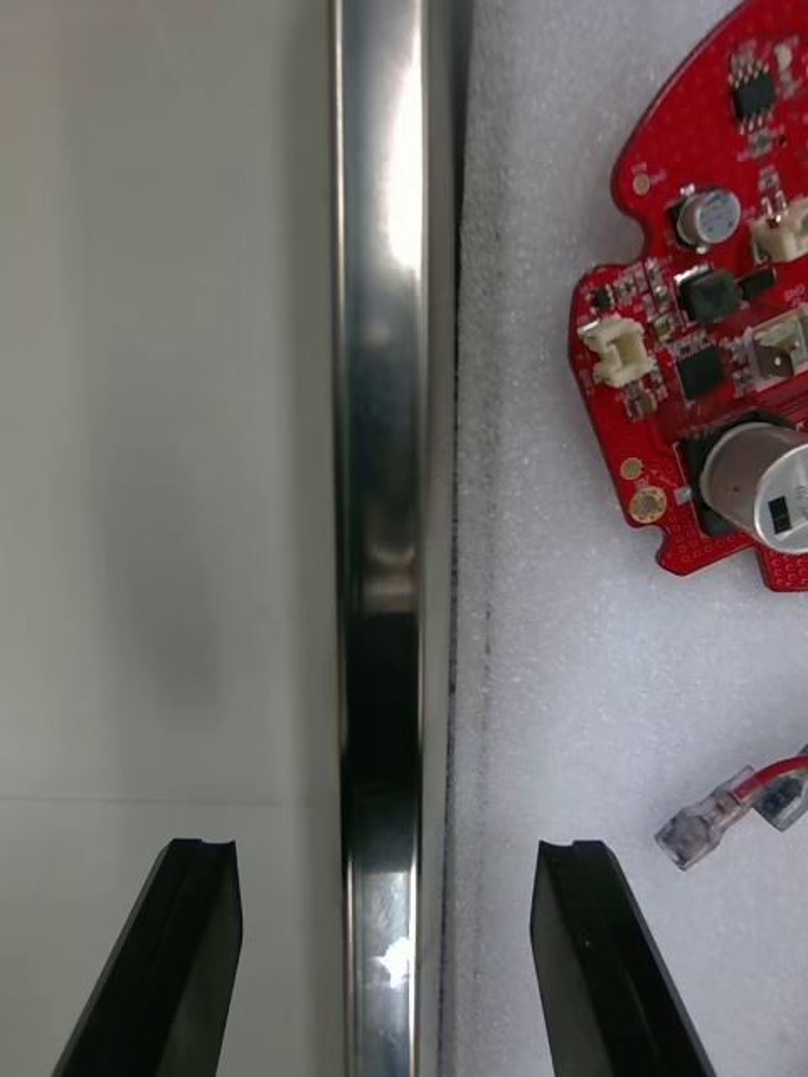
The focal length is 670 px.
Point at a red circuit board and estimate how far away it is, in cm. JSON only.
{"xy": [697, 128], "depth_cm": 8.5}
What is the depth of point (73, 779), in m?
0.128
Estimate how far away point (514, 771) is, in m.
0.122
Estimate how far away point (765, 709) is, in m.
0.120
